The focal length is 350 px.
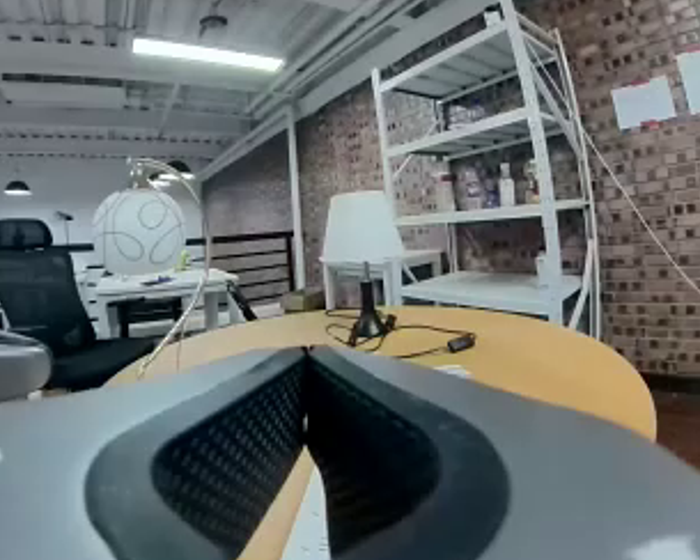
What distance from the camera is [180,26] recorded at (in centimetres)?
198.2

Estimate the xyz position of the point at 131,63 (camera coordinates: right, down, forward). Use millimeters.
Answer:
(-1797, -1682, 2106)

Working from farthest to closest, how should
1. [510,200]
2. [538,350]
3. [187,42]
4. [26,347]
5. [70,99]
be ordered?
[70,99] → [187,42] → [510,200] → [538,350] → [26,347]

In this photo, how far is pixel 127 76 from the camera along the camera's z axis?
7.133ft

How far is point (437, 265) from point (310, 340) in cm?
151.1

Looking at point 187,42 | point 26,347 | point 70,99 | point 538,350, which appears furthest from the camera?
point 70,99

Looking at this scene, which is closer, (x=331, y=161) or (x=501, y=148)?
(x=501, y=148)

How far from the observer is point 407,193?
236.2cm

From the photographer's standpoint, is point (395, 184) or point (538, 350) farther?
point (395, 184)

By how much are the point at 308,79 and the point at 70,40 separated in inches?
82.96

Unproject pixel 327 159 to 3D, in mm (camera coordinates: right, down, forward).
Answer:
(-200, -1072, 2954)

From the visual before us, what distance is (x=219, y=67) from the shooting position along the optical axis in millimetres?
2485

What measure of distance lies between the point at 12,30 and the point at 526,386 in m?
3.563

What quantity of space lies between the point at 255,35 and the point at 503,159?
2175mm

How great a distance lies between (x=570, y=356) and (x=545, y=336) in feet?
0.390

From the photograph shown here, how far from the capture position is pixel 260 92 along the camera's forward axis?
2.896 meters

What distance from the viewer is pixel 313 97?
2.931 metres

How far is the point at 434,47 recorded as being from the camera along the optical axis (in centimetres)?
187.2

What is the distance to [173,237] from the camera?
1.365 ft

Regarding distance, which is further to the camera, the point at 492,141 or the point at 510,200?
the point at 492,141

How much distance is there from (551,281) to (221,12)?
2.644 m

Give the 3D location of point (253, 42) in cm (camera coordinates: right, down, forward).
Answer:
(-81.7, -198.9, 238.9)

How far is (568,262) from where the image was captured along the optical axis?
1633 millimetres
